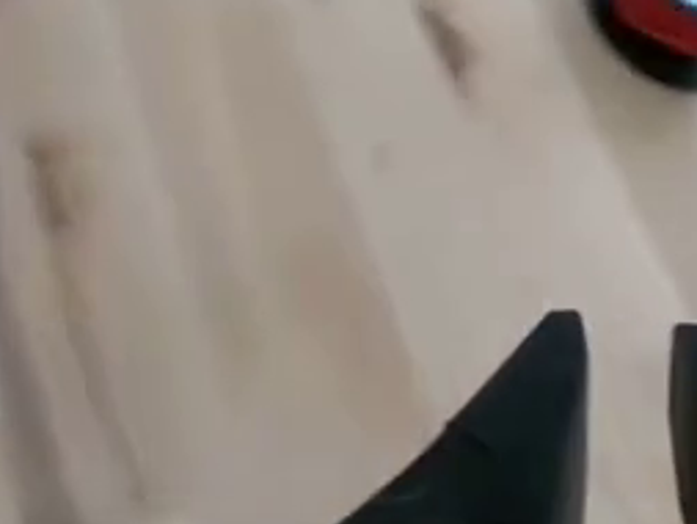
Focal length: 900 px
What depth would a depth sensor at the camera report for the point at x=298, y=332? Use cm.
22.7 cm
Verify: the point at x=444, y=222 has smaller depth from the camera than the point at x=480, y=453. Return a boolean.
false
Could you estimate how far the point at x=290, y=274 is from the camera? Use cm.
23.3 cm
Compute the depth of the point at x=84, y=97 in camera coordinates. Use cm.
24.0 cm
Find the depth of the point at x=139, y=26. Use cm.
25.3 cm
